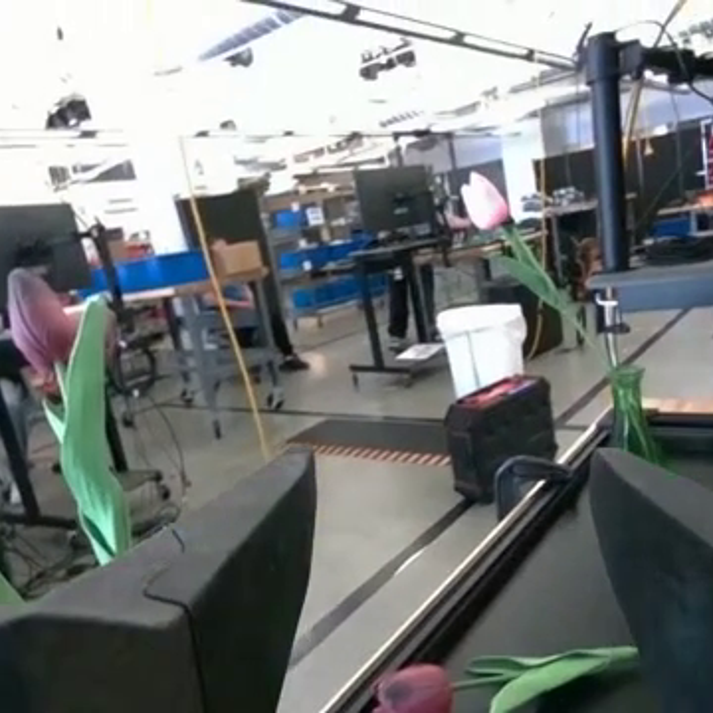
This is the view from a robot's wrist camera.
Q: How far ahead of the fingertips is the maroon tulip at (x=420, y=682), measured along the gripper's pointing direction?
A: 19.2 cm
Q: Measure how far the maroon tulip at (x=420, y=682) sits above or below the gripper's centerline in the wrist view.
A: down: 25.0 cm
